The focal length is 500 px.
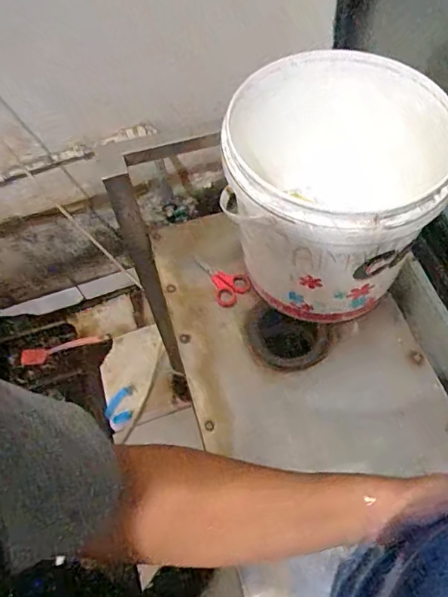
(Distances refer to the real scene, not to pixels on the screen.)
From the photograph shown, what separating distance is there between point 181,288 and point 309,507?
477mm

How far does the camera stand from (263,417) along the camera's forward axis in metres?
0.76

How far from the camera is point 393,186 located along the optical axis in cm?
82.7

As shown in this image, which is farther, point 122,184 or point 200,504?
point 122,184

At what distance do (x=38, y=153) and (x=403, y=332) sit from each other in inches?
34.01

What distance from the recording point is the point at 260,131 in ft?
2.57

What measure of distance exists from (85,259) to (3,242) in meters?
0.23

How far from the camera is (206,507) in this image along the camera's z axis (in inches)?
17.92

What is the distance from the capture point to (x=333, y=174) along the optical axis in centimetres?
83.3

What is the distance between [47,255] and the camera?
4.609 feet

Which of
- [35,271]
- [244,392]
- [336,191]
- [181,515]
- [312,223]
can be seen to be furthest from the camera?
[35,271]

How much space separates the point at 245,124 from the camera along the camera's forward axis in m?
0.77

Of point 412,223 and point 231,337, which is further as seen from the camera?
point 231,337

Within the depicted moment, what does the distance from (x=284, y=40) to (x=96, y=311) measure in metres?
1.02

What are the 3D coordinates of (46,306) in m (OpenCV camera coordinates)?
(-0.554, 0.020, 1.621)

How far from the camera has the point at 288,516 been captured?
0.46 meters

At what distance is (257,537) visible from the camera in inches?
18.05

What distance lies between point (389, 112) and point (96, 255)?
3.220 ft

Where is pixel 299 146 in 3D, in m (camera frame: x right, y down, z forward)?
(0.126, -0.254, 0.812)

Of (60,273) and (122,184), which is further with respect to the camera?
(60,273)

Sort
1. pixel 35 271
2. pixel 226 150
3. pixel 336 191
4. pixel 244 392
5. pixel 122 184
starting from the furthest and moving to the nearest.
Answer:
pixel 35 271
pixel 122 184
pixel 336 191
pixel 244 392
pixel 226 150

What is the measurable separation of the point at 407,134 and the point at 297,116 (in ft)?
0.58

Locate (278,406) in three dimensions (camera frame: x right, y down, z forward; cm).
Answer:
(8.2, 15.9, 76.2)
